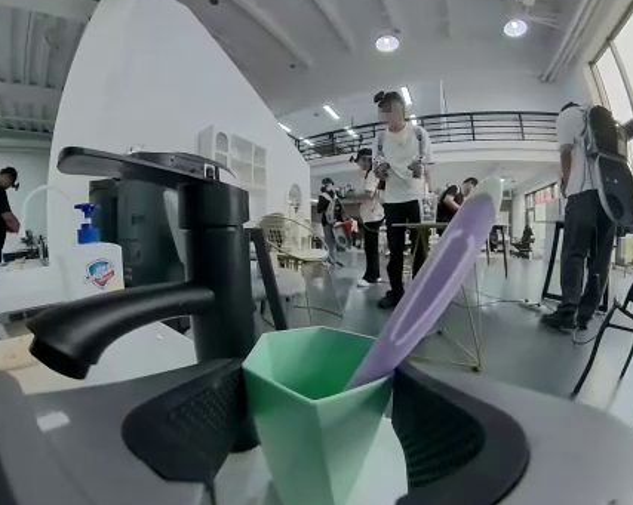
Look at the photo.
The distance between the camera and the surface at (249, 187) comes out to 2.94 metres.
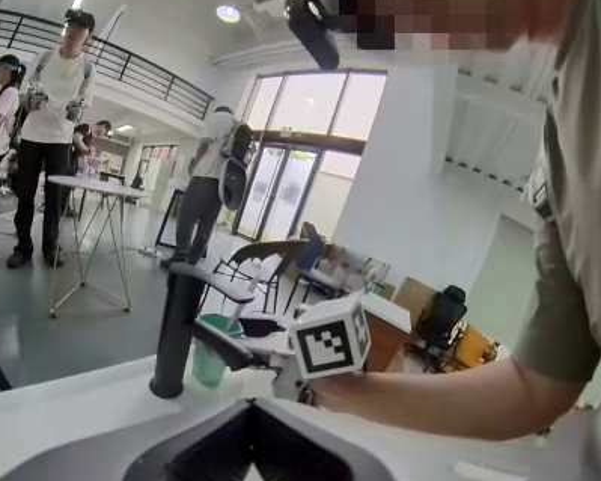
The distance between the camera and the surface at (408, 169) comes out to 3.82 metres.
